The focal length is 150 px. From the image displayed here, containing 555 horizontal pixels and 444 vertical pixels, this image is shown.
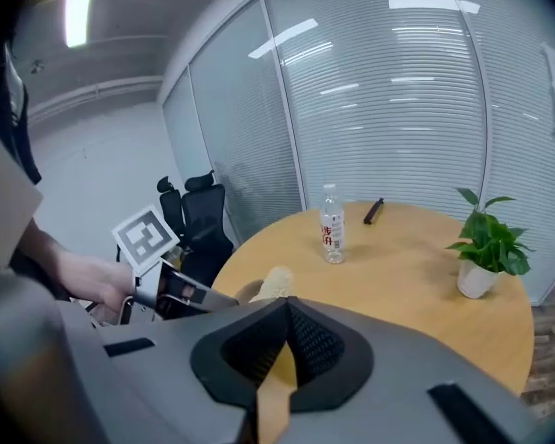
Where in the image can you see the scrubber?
[270,283]

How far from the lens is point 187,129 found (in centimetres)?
164.9

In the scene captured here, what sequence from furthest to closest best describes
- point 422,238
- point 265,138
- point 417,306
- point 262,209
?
point 262,209 → point 265,138 → point 422,238 → point 417,306

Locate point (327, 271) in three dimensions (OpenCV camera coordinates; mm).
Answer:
(140, 141, 400)

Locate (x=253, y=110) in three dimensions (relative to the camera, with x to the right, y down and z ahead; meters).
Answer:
(-0.196, -0.853, 1.008)

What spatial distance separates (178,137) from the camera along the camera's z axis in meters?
1.86

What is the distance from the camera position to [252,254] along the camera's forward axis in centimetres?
57.9

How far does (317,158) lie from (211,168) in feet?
4.29

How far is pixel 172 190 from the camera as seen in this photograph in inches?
68.22

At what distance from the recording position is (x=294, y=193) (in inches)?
44.12

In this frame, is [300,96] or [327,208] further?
[300,96]

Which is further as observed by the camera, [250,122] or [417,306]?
[250,122]

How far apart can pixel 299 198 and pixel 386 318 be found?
37.75 inches

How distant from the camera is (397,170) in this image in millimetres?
620

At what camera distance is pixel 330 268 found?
1.338 ft

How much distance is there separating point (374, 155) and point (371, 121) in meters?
0.18

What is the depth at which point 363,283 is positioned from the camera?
326mm

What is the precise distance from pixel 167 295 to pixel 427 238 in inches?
26.98
